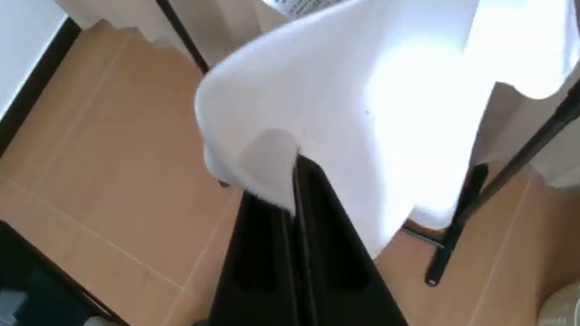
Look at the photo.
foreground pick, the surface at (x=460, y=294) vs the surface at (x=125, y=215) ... the surface at (x=460, y=294)
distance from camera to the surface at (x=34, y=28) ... 5.1ft
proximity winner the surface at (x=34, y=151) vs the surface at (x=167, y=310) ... the surface at (x=167, y=310)
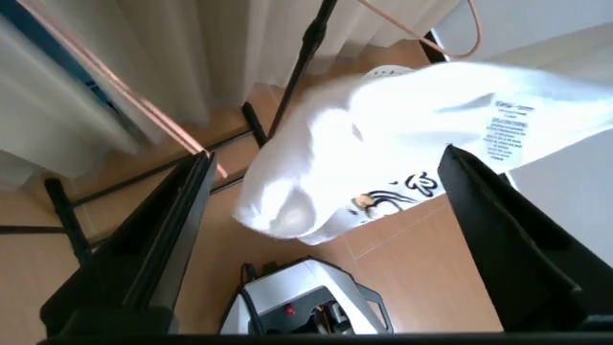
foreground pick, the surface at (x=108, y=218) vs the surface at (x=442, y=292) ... the surface at (x=108, y=218)
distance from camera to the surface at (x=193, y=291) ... 3.8ft
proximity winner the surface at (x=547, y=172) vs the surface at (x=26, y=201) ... the surface at (x=26, y=201)
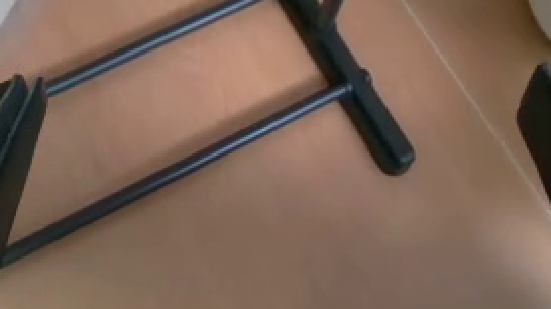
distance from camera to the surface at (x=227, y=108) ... 2.7ft
